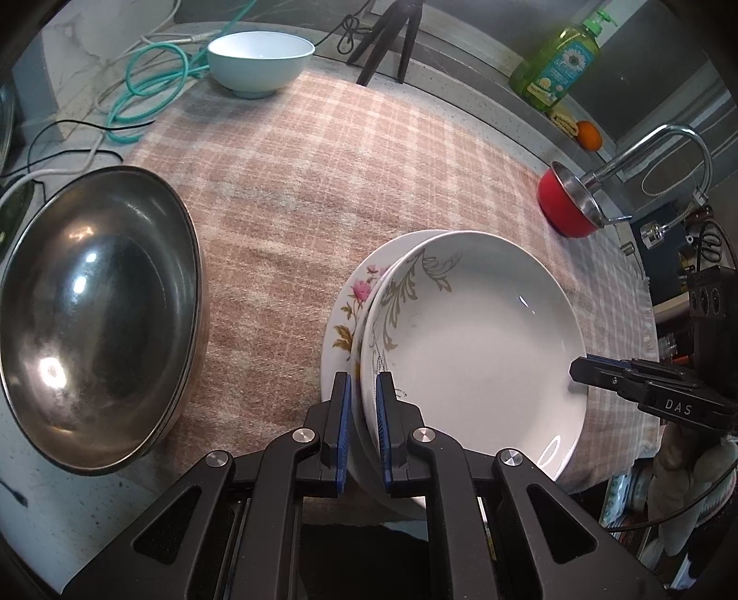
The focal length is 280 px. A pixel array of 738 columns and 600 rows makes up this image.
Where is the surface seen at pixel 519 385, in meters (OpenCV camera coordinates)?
(0.104, 0.053, 0.165)

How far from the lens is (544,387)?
16.7 centimetres

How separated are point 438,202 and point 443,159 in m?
0.070

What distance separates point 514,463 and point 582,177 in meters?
0.500

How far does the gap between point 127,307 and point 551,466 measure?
29.2 cm

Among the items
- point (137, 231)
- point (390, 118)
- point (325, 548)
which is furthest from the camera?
point (390, 118)

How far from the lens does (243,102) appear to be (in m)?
0.210

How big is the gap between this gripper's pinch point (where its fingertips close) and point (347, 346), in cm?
2.5

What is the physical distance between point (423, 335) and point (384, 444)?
0.093 metres

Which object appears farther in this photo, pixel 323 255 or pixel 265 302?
pixel 323 255

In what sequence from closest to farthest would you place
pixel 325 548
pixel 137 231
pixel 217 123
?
1. pixel 137 231
2. pixel 325 548
3. pixel 217 123

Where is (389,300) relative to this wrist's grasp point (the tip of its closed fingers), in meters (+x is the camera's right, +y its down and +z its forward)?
(0.013, -0.038, 0.014)

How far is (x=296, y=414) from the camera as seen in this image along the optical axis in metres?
0.155

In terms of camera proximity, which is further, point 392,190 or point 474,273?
point 392,190

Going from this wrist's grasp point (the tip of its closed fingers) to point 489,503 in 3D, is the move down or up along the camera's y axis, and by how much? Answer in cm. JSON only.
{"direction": "down", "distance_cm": 2.0}

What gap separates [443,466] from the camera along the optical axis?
0.206ft

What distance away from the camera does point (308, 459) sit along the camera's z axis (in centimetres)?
7.2

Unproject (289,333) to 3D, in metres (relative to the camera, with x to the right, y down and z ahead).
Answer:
(-0.045, 0.017, 0.168)

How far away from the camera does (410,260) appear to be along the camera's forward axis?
5.83 inches

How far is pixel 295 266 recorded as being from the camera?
18.2cm

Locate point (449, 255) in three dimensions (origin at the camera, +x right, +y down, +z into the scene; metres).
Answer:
(0.053, -0.031, 0.168)

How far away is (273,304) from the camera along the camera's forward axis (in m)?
0.170

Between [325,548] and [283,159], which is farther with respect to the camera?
[283,159]

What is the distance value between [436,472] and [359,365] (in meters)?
0.070

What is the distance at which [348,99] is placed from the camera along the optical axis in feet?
0.849

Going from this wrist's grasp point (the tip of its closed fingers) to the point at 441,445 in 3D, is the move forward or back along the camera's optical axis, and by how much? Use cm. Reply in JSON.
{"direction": "back", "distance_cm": 5.9}

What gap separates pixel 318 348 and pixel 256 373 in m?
0.041
